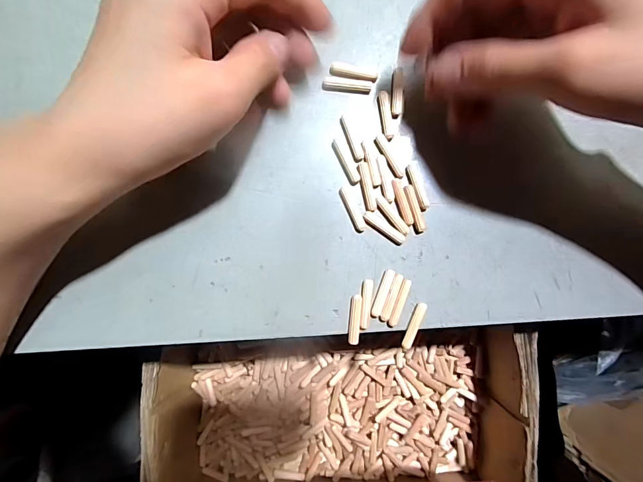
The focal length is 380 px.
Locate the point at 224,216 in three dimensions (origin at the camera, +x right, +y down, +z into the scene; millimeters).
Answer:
(-58, -15, 228)

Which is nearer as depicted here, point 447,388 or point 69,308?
point 69,308

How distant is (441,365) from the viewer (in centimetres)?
34.4

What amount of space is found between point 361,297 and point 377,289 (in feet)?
0.037

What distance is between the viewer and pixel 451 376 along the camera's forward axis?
0.347 m

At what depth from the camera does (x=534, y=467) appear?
0.915 ft

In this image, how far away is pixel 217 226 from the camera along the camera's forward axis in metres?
0.228

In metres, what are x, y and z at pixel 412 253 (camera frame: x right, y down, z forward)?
(0.057, 0.008, 0.234)

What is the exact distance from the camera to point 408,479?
362 mm

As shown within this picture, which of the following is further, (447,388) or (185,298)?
(447,388)

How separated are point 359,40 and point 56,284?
231 mm

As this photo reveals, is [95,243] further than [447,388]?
No

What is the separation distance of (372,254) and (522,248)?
97 millimetres

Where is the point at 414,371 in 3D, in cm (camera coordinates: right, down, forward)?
(8.3, 11.7, 33.4)

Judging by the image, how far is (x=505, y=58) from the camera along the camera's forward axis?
6.33 inches

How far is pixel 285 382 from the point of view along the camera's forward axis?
1.127 ft

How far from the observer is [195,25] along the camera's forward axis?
15.4cm

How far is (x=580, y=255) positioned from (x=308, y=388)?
238 mm

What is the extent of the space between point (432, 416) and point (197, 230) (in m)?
0.275

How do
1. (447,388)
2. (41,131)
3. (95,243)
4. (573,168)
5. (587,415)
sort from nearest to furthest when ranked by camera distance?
(41,131)
(95,243)
(573,168)
(447,388)
(587,415)

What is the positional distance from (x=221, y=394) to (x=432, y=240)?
25.7 cm

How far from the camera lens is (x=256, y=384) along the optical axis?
35.4 cm

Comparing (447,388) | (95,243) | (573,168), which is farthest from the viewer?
(447,388)
